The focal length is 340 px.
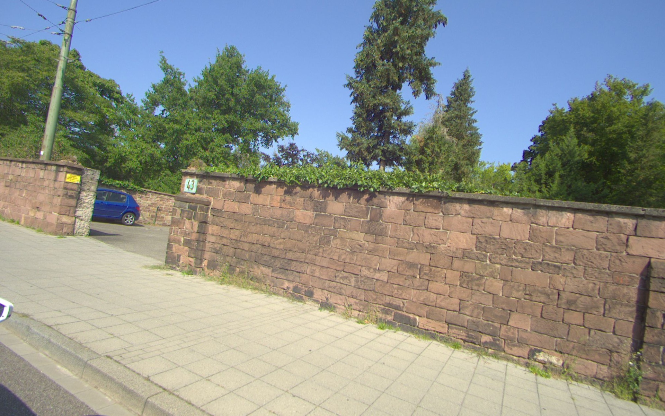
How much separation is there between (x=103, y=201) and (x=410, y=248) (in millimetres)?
15408

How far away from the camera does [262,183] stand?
6.37m

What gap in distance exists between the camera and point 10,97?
23600 millimetres

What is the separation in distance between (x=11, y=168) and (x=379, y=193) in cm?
1258

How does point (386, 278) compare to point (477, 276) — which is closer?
point (477, 276)

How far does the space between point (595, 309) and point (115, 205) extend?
57.8ft

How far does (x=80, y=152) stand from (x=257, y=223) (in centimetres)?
2693

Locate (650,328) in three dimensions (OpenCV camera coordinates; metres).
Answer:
(3.30, 1.11, 3.56)

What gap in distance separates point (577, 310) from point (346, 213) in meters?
3.25

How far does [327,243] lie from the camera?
5.62 meters

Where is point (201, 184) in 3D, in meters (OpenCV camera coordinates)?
(-2.77, -0.67, 7.14)

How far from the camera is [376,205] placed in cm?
525

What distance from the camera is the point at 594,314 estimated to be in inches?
152

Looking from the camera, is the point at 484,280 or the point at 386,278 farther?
the point at 386,278

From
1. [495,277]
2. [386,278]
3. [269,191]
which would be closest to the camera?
[495,277]

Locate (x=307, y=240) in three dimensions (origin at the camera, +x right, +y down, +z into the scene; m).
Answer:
(-0.45, 0.38, 5.78)

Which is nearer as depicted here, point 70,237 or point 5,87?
point 70,237

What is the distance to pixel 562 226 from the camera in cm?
408

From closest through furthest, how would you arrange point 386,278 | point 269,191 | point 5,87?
1. point 386,278
2. point 269,191
3. point 5,87

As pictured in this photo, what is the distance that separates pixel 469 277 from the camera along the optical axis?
14.8 ft

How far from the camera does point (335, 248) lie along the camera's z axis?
5.52m

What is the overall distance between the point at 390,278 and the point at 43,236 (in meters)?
9.53

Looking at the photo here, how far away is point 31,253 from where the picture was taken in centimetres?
690
